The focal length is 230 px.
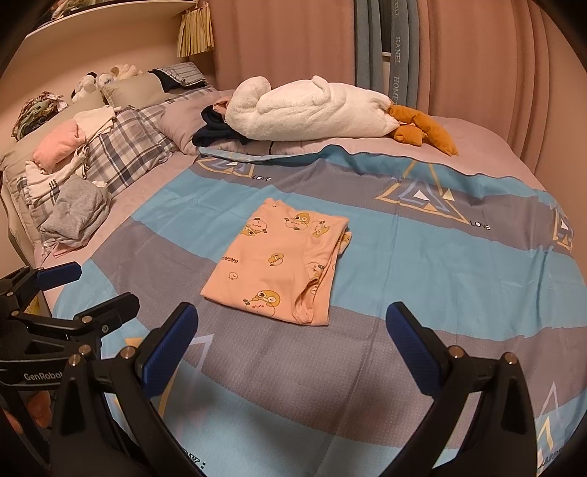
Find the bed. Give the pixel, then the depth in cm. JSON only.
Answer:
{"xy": [476, 146], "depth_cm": 63.0}

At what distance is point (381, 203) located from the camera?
1.566 feet

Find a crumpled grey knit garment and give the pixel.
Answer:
[79, 211]

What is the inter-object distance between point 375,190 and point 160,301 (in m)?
0.515

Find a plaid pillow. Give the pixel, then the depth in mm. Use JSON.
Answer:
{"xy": [124, 146], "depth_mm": 651}

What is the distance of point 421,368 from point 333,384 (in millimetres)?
187

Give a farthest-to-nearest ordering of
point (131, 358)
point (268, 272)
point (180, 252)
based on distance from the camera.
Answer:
point (180, 252), point (268, 272), point (131, 358)

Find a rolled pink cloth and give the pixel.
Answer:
[58,144]

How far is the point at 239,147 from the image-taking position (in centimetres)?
72.7

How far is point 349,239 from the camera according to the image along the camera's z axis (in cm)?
39.4

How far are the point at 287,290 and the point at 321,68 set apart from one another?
4.363 ft

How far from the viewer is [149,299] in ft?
1.039

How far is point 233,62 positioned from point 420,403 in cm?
184.6

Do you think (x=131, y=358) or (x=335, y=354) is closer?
(x=131, y=358)

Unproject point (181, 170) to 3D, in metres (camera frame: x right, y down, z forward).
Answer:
(-0.413, -0.255, 0.721)

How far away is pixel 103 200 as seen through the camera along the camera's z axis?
52.9cm

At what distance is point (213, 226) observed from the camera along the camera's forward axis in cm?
45.6

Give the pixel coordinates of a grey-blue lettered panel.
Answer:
[396,48]

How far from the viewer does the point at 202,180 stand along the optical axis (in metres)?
0.618

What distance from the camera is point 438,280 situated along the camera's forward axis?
310 mm

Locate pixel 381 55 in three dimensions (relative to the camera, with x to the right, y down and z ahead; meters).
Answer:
(0.480, -1.018, 0.860)

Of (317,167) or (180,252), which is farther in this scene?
(317,167)
